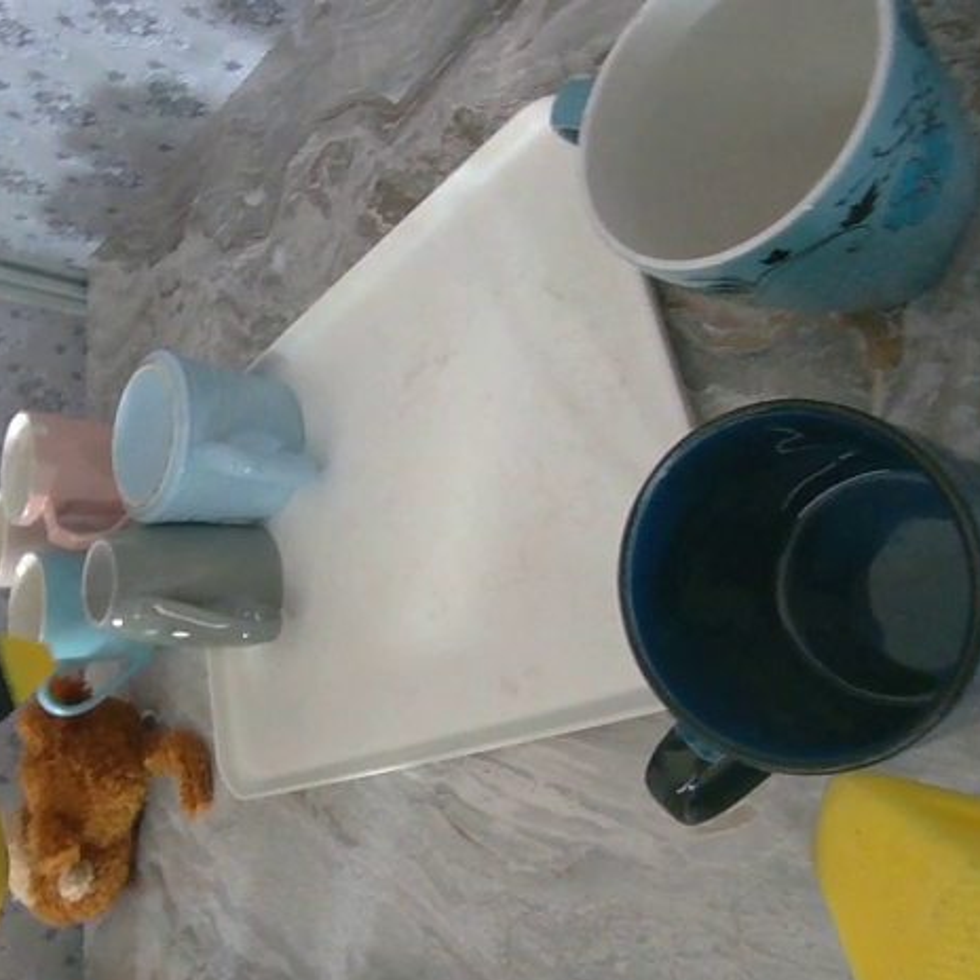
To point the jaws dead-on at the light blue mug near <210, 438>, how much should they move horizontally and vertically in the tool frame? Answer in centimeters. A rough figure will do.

Go 11 cm left and 9 cm down.

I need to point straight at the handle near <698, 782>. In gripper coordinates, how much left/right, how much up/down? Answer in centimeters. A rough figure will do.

It's 8 cm right and 9 cm down in the gripper's frame.

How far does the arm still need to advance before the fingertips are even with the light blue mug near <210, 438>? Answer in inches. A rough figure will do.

Roughly 14 in.

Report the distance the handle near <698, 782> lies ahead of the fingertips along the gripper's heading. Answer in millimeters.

Roughly 98 mm.

